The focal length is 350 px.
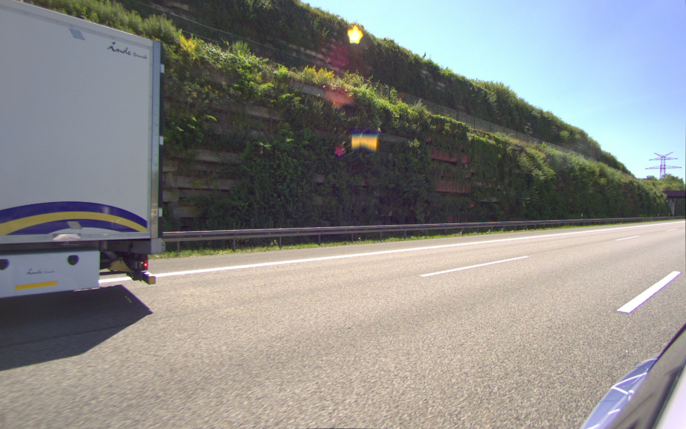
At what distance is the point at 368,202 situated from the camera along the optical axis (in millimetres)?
21559

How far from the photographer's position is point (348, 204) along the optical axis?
67.0 feet

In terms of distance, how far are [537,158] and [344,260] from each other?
37.0 meters

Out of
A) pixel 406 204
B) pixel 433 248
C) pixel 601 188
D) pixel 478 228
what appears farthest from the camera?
pixel 601 188

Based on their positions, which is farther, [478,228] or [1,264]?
[478,228]

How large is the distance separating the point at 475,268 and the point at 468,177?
22.7m

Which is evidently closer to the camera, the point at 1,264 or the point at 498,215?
the point at 1,264

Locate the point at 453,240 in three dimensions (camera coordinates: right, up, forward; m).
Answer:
(5.78, -1.42, 17.77)

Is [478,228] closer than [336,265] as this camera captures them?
No

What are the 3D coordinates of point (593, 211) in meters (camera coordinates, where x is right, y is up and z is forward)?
(34.51, -0.16, 48.04)

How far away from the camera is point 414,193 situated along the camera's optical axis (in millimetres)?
24279

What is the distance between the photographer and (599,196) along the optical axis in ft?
168

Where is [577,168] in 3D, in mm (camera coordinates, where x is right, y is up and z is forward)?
(31312, 5252, 46353)

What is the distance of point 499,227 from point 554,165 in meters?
19.1

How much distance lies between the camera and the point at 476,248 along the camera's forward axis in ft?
44.9

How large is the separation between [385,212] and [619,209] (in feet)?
167

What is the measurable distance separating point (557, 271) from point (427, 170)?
57.6ft

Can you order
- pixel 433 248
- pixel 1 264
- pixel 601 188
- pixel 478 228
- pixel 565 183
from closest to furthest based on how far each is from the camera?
pixel 1 264, pixel 433 248, pixel 478 228, pixel 565 183, pixel 601 188

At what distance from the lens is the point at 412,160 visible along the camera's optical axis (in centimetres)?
2442

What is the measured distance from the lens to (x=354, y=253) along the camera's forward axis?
495 inches

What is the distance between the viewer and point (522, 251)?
1304 cm

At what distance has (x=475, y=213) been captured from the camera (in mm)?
29382

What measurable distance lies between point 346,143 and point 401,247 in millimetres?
8775
